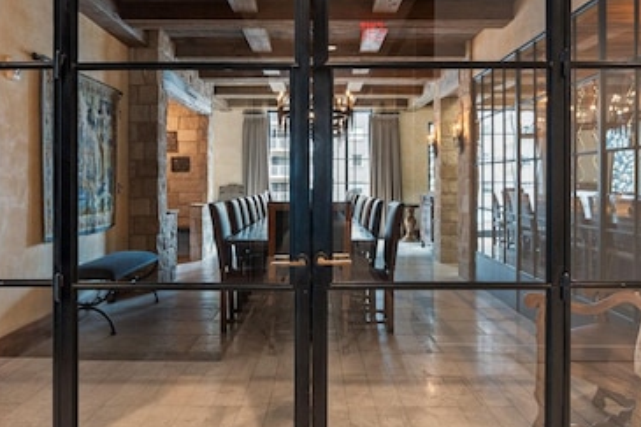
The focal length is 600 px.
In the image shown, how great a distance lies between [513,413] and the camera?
2.96m

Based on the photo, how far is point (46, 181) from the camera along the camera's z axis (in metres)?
2.80

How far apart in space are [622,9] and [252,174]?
201 cm

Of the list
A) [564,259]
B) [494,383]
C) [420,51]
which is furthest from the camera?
[494,383]

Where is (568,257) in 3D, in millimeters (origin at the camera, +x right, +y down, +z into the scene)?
(872, 154, 2124)

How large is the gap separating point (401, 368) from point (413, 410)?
1.52ft

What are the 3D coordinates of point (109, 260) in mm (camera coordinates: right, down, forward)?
(-789, 177, 2249)

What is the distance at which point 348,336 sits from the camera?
324 centimetres

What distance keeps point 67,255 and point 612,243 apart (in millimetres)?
2497

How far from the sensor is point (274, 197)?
2.28 meters

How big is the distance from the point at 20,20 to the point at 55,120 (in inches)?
43.7

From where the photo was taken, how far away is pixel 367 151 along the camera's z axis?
2.54 metres

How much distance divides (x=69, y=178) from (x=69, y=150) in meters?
0.10

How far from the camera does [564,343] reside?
6.95 feet

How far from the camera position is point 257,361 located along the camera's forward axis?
3.47 m

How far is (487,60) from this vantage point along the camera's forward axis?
2428 mm

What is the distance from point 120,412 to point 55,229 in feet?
4.10

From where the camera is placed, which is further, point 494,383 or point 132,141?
point 494,383

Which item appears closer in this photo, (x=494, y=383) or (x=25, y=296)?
(x=25, y=296)

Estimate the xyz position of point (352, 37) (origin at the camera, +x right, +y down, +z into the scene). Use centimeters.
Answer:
(12, -68, 232)

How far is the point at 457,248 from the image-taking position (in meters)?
2.59

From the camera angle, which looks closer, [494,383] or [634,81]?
[634,81]

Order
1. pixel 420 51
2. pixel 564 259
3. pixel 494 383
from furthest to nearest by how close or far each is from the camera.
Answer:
1. pixel 494 383
2. pixel 420 51
3. pixel 564 259
